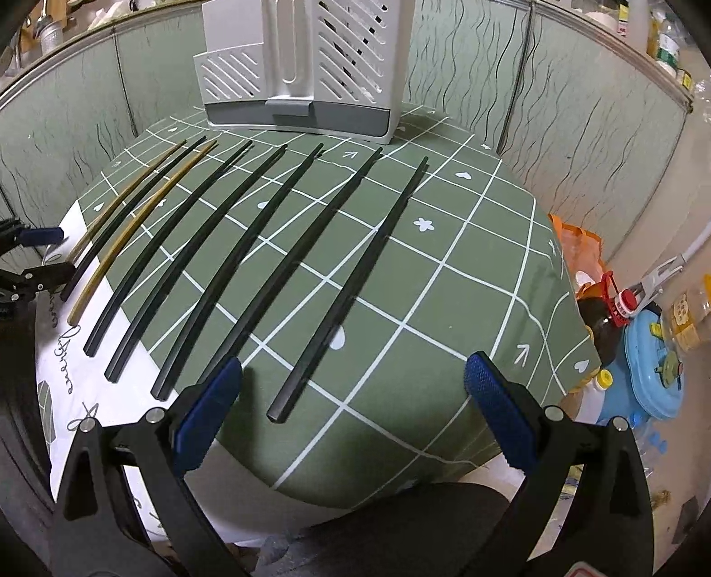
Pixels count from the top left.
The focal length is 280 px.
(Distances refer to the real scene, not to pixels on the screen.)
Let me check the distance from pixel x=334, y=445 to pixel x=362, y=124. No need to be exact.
268 mm
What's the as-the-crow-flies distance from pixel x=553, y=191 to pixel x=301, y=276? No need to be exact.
678 mm
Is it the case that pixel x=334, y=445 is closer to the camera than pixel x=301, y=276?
yes
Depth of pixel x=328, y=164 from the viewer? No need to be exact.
222 mm
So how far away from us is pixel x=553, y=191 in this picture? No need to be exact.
527 mm
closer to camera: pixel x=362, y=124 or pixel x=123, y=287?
pixel x=123, y=287
